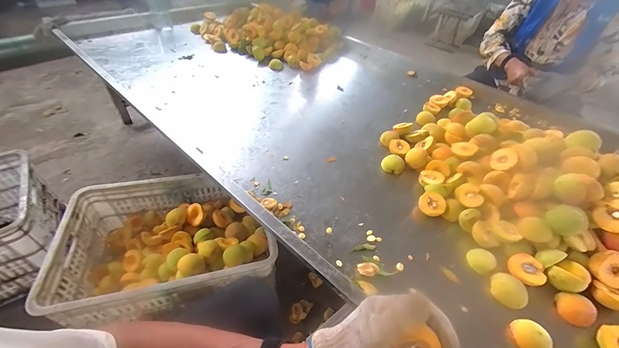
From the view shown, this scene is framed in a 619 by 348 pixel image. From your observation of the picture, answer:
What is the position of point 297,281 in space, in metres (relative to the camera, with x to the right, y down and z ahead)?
(-0.043, 0.379, 0.957)

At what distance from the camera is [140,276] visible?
2.497ft

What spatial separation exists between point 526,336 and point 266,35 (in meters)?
1.334

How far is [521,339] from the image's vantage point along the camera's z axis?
46.2cm

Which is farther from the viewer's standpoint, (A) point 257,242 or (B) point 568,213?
(A) point 257,242

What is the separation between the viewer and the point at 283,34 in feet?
4.237

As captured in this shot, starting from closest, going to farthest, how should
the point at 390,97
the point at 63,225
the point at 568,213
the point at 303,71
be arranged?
1. the point at 568,213
2. the point at 63,225
3. the point at 390,97
4. the point at 303,71

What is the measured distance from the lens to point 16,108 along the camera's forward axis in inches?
60.28

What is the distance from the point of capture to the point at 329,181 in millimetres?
714

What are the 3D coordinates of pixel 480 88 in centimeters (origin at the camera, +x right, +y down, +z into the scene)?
(74.3, -37.0, 118.5)

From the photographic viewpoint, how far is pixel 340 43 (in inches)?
54.04

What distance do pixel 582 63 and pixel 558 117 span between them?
0.250 meters

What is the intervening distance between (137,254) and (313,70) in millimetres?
957

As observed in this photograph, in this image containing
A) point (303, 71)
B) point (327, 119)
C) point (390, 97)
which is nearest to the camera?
point (327, 119)

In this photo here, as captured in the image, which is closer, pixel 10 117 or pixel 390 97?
pixel 390 97

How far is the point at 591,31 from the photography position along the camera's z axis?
1.046 m

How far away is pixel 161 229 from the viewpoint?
0.820m

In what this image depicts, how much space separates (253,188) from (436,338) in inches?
19.87

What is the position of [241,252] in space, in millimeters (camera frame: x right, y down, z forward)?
(-184, 214, 739)

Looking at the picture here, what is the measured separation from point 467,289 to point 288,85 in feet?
3.000

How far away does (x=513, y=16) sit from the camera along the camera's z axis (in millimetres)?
1161

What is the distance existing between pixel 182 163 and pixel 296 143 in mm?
825

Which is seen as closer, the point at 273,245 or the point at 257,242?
the point at 273,245
